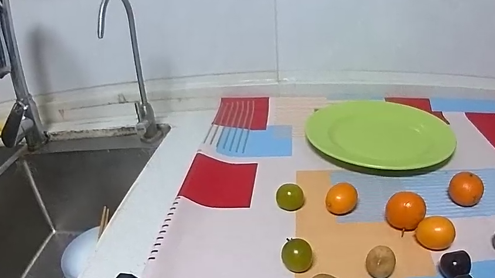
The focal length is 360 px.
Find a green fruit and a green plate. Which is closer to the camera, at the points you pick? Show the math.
Green fruit: pixel (297, 251), depth ≈ 30.1 cm
Green plate: pixel (368, 132), depth ≈ 53.3 cm
Compare the depths: 30.1 < 53.3
Closer to the camera: green fruit
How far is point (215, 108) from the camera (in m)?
0.647
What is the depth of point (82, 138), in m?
0.600
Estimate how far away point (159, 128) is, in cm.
60.4
